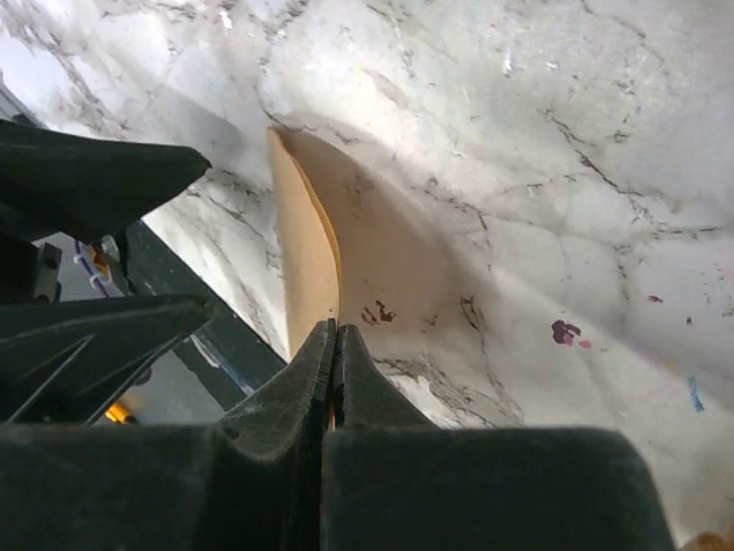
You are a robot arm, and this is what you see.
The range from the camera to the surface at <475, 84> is 142 millimeters.
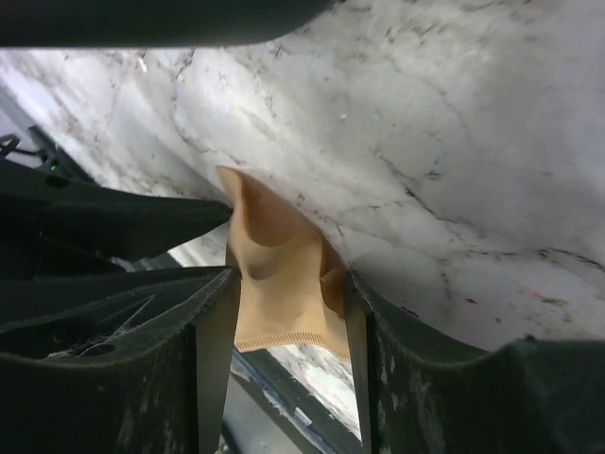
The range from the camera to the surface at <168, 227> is 189 millimeters.
